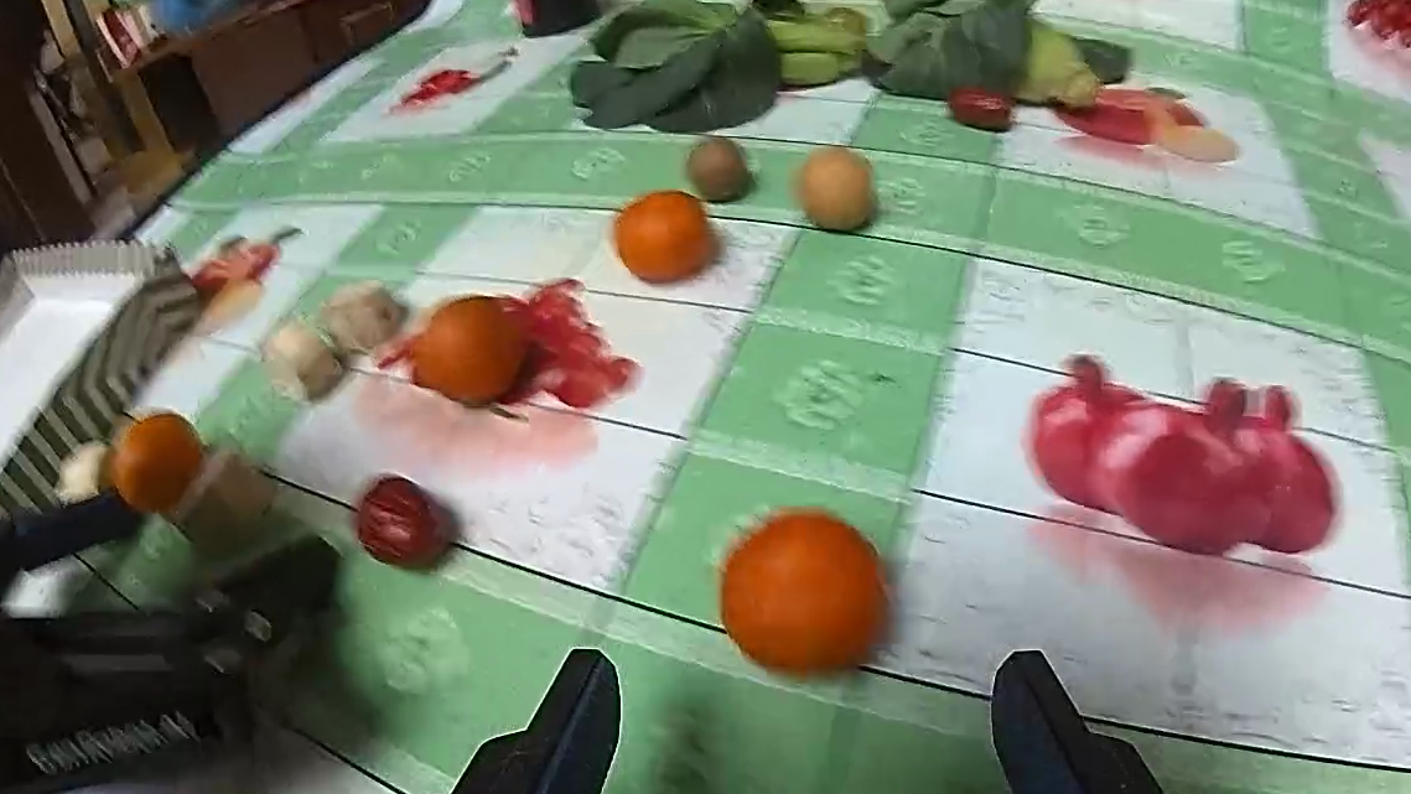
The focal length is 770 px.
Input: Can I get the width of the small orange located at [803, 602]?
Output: about 3.1 cm
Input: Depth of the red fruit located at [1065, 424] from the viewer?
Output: about 18.8 cm
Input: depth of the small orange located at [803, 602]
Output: about 13.7 cm
